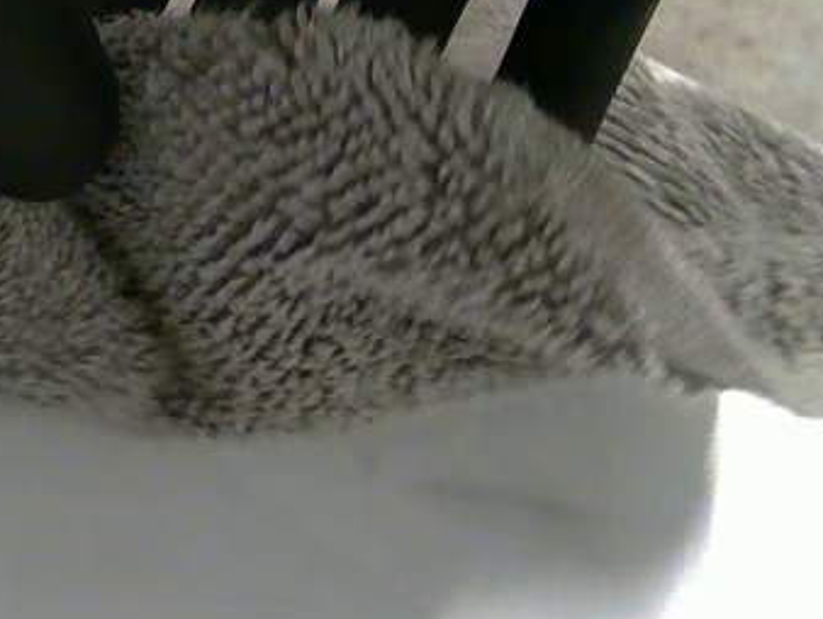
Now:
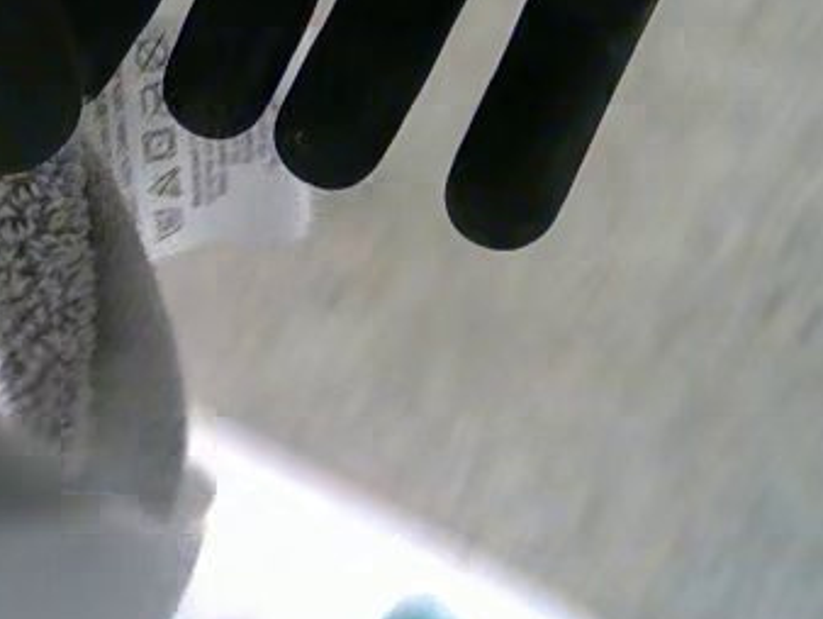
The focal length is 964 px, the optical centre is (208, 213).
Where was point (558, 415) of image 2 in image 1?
out of view
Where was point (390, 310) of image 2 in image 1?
out of view
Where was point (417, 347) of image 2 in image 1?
out of view
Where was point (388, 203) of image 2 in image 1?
out of view
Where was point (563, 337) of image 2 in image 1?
out of view
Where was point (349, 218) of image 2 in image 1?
out of view
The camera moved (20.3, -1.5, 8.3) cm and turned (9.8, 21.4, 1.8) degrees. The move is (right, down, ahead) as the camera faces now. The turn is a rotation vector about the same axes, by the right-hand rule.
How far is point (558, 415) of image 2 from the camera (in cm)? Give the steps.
In image 1: out of view, so can't triangulate
Depth ≈ 52.9 cm
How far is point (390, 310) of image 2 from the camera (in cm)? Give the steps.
In image 1: out of view, so can't triangulate
Depth ≈ 54.2 cm
